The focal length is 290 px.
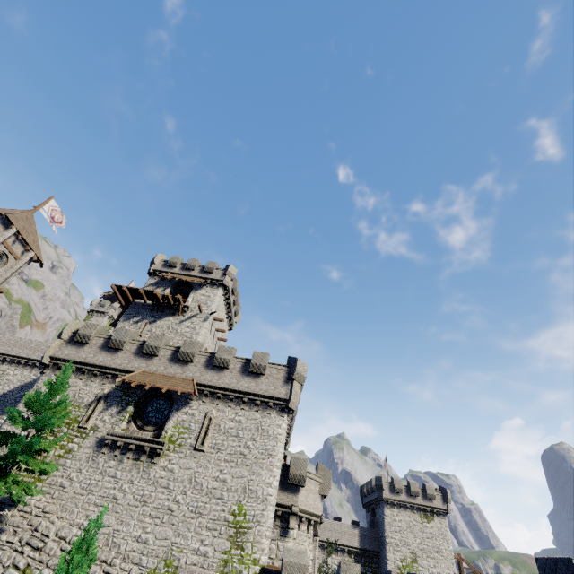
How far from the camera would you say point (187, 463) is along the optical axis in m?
19.1

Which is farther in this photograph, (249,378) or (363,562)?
(363,562)

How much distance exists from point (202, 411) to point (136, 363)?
684 centimetres

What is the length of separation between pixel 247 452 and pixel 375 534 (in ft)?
129

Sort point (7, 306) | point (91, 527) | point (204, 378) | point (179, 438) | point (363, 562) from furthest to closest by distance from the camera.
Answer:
point (7, 306)
point (363, 562)
point (204, 378)
point (179, 438)
point (91, 527)

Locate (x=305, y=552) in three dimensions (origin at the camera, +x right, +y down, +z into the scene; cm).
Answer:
(102, 1477, 1599)

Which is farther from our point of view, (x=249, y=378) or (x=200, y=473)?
(x=249, y=378)

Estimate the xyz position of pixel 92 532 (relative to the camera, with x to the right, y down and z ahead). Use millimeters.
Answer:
(-7595, 9595, 11227)

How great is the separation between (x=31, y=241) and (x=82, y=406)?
2429 centimetres

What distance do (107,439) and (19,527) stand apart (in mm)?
5396

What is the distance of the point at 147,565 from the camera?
15.8 m

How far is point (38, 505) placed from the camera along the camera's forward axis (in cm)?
1694

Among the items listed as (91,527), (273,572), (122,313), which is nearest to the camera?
(91,527)

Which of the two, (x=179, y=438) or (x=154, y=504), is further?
(x=179, y=438)

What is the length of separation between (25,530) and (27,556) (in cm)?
137

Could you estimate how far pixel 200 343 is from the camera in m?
24.5

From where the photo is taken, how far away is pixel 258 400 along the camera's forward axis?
72.1 ft

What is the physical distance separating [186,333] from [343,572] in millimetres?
24240

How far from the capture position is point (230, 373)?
76.0ft

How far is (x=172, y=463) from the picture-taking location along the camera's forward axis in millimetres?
19078

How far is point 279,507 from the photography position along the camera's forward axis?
839 inches

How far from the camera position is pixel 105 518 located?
1697 centimetres

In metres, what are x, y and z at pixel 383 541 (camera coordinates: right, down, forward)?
(14.10, 37.18, 41.97)
